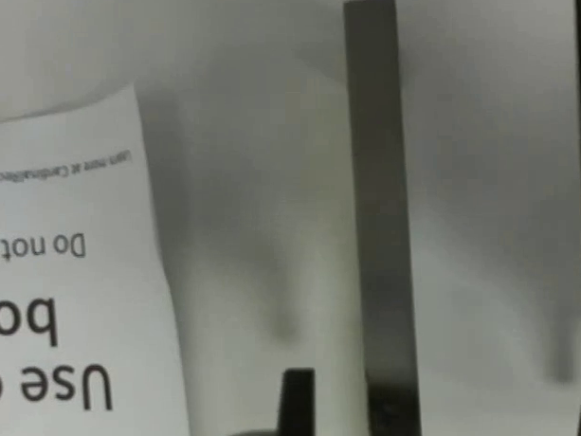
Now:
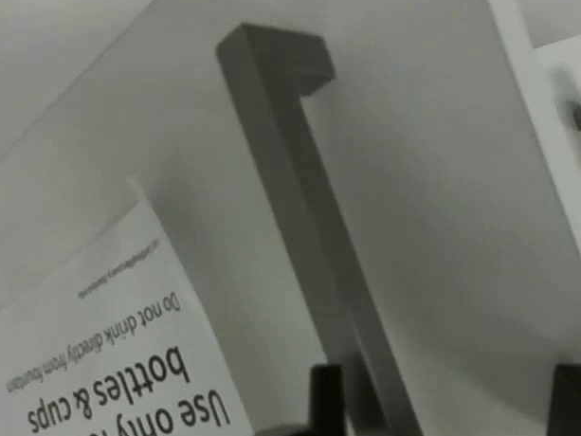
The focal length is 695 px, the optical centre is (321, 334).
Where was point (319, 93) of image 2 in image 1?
out of view
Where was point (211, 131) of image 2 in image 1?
out of view
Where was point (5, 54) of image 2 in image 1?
out of view
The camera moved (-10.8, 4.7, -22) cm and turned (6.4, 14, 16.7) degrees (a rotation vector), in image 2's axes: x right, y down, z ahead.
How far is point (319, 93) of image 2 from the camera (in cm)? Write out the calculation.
Same point in image 1: out of view, so can't triangulate
Depth: about 18.5 cm
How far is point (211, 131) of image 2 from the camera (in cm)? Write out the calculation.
Same point in image 1: out of view, so can't triangulate
Depth: about 19.8 cm
